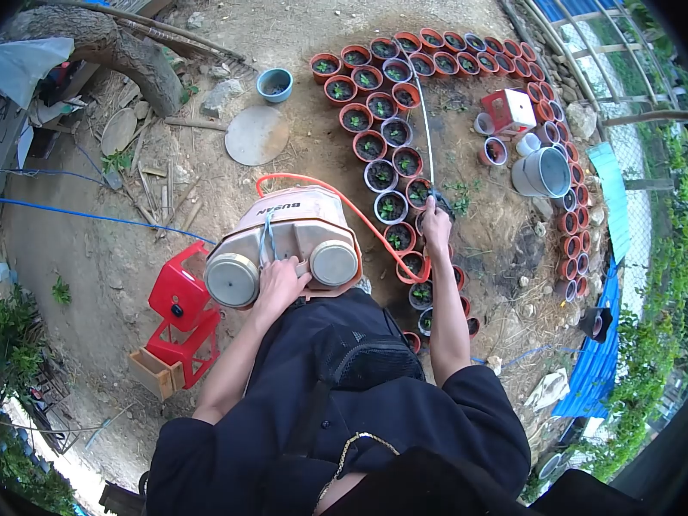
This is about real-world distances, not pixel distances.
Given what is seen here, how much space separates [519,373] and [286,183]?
7.453ft

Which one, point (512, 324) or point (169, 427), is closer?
point (169, 427)

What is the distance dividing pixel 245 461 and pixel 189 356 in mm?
1110

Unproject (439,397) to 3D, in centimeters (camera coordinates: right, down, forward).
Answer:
(12.2, 17.5, 28.6)

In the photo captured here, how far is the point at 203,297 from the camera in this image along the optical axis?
0.995 metres

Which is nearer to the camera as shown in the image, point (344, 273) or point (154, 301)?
point (344, 273)

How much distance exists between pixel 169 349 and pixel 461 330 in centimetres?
119.6

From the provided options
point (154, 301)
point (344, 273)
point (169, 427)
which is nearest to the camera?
point (169, 427)

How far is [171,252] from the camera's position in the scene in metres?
1.308

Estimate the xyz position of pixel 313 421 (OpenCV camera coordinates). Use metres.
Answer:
(-0.030, 0.169, 0.236)

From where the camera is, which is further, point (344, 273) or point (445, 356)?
point (344, 273)

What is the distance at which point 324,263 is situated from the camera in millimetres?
580

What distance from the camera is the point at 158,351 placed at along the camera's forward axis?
0.959 meters

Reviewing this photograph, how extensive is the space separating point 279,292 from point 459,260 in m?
1.326

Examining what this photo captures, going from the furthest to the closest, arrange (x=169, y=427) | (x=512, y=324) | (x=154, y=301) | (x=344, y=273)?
(x=512, y=324)
(x=154, y=301)
(x=344, y=273)
(x=169, y=427)

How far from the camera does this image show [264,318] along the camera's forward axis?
18.08 inches

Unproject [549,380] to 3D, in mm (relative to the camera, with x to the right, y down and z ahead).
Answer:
(2014, 1159, 1785)

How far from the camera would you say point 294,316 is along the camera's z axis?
0.539m

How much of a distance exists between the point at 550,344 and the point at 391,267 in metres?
1.702

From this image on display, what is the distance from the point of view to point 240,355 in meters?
0.419

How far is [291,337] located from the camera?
1.528ft

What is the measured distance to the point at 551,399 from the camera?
1884mm

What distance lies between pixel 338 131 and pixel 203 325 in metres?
1.272
